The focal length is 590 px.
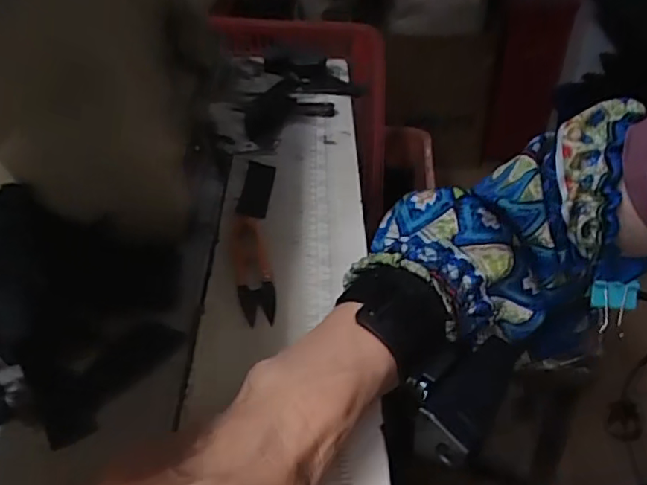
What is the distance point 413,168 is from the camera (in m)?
1.07

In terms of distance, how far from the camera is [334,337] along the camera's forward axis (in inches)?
11.19

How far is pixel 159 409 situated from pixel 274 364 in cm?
8.9

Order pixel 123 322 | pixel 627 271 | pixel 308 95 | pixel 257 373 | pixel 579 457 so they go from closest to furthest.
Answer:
pixel 257 373 < pixel 627 271 < pixel 123 322 < pixel 308 95 < pixel 579 457

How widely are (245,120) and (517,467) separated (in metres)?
0.56

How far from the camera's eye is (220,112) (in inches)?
22.80

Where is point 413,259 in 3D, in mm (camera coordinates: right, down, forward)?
(46, 9, 299)

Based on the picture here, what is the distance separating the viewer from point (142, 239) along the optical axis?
41.0 cm

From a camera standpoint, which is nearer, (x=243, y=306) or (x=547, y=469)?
(x=243, y=306)

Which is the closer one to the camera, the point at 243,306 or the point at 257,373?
the point at 257,373

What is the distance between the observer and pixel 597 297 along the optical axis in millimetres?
325

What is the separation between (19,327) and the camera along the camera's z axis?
35.5 cm

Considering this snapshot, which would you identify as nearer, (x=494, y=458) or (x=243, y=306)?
(x=243, y=306)

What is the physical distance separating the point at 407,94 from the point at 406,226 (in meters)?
1.25

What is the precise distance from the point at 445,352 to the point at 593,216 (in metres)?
0.11

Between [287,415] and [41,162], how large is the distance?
8.61 inches

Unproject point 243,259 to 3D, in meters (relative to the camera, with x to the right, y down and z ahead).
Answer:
(-0.056, 0.012, 0.416)

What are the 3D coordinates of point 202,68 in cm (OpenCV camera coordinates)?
(-8.6, -12.4, 42.4)

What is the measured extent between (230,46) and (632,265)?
0.93 meters

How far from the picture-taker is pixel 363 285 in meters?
0.30

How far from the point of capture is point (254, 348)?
356 millimetres

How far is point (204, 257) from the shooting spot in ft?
1.40

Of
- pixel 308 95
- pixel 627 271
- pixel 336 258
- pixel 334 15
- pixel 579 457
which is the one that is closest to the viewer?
pixel 627 271
